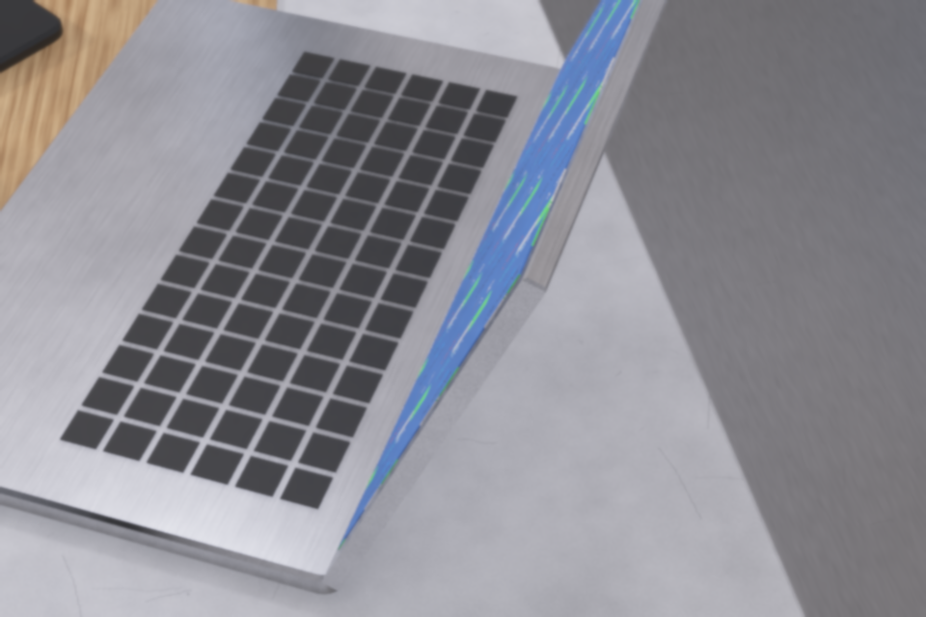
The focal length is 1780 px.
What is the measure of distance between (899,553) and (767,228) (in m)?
0.452

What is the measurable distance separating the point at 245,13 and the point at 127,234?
0.552 ft

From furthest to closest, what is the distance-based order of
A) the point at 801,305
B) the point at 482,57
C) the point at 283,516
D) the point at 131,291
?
the point at 801,305
the point at 482,57
the point at 131,291
the point at 283,516

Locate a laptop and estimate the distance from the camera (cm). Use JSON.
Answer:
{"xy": [283, 273], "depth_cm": 77.5}

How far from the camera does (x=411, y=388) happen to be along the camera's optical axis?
2.396ft

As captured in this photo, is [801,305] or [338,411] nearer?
[338,411]

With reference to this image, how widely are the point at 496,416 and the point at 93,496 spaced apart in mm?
167

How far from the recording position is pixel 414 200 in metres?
0.808

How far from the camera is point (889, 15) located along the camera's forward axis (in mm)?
2267

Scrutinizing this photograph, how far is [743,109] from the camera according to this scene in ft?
7.015

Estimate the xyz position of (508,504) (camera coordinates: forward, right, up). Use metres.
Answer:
(0.706, 0.018, -0.078)

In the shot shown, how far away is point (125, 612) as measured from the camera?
671 mm

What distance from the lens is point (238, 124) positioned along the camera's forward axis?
846 millimetres

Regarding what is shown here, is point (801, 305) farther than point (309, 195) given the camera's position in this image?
Yes

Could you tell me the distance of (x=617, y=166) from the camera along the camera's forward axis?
6.781 feet

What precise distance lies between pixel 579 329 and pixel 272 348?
0.134m

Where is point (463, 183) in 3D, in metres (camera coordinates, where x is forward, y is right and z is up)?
(0.816, 0.000, 0.057)

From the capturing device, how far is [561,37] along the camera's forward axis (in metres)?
2.236
